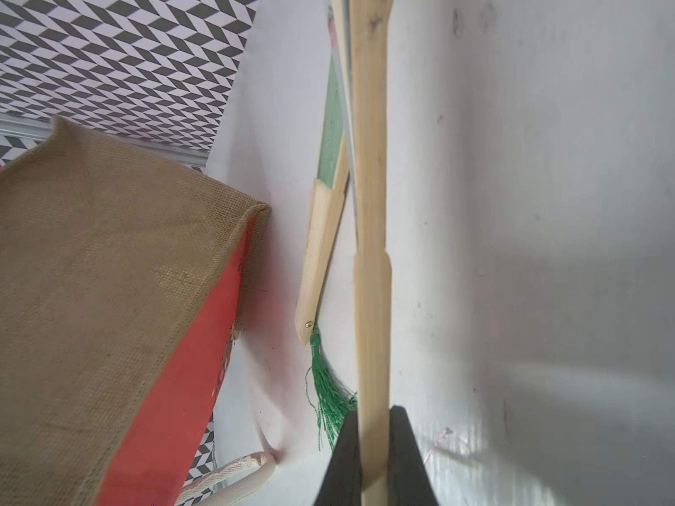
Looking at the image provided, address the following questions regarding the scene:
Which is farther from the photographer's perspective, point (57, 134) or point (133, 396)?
point (57, 134)

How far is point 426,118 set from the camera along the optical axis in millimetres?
109

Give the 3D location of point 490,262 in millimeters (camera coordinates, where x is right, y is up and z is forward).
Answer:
(48, -3, 88)

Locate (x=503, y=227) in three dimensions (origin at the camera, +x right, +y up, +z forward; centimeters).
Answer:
(5.0, 0.7, 8.4)

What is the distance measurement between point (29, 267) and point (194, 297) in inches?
4.46

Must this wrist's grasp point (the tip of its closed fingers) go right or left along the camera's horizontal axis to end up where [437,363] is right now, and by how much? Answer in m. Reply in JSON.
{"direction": "right", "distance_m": 0.030}

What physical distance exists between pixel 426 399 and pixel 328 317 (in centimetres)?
8.0

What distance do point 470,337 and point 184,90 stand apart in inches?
21.99

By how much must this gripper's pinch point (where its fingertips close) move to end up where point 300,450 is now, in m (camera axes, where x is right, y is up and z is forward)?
(-0.036, -0.090, 0.124)

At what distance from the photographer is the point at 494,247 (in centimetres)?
8.6

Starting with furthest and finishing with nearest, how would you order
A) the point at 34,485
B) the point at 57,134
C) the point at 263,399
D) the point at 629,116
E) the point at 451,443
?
the point at 263,399 > the point at 57,134 > the point at 34,485 > the point at 451,443 > the point at 629,116

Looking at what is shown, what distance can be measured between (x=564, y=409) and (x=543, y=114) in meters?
0.074

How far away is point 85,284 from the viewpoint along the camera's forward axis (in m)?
0.210

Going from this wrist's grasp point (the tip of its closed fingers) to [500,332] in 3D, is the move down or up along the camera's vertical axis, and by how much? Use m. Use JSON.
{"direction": "up", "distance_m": 0.030}

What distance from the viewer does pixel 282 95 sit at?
0.810 feet

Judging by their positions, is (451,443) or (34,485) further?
(34,485)

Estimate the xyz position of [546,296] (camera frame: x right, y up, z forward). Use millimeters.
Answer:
(57, -11, 75)

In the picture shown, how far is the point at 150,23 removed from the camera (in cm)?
35.5

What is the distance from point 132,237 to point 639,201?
290 mm

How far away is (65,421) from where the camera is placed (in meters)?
0.163

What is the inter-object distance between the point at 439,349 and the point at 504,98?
0.080 meters

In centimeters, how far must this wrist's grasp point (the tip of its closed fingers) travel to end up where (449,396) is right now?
3.4

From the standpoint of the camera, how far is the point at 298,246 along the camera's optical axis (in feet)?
0.725

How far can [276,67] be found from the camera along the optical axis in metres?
0.263

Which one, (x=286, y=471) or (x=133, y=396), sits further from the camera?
(x=286, y=471)

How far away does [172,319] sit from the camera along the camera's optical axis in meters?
0.209

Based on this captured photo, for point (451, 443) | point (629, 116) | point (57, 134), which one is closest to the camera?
point (629, 116)
